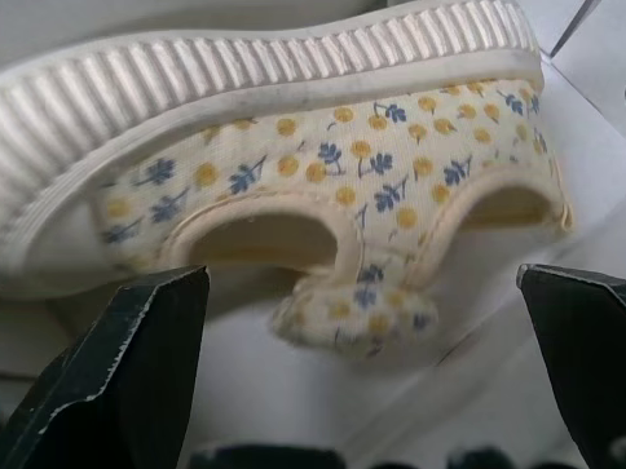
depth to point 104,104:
11 centimeters
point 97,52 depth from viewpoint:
11 centimeters
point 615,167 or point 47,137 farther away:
point 615,167
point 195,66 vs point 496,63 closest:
point 195,66
